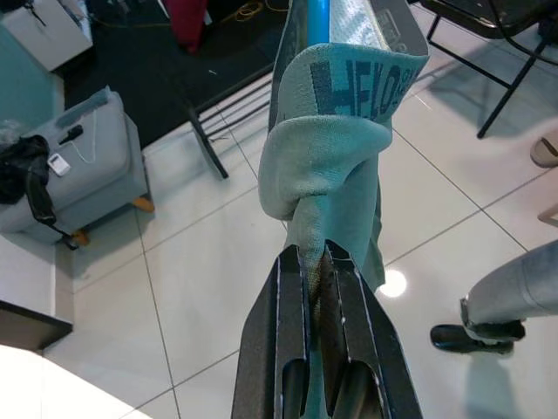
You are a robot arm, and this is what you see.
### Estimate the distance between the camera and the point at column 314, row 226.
about 9.9 cm

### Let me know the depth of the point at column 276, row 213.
about 12.2 cm

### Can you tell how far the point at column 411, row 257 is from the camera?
about 103.2 cm

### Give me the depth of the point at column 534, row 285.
about 47.4 cm

